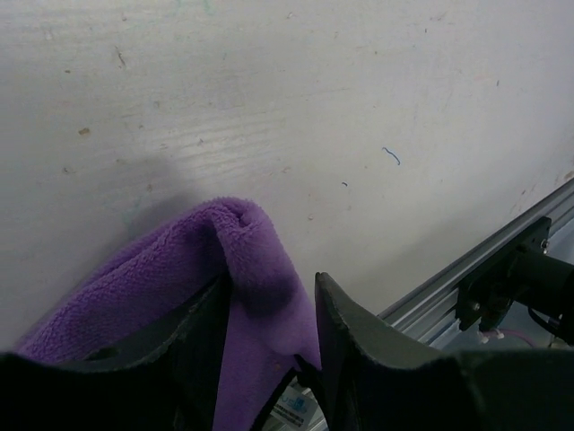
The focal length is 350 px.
Is the purple towel near 228,233 within a radius of 50 mm around the gripper fingertips?
(a) Yes
(b) No
(a)
teleop check: sideways distance from claw to the small white label near 293,409 in mm?
Right: 9 mm.
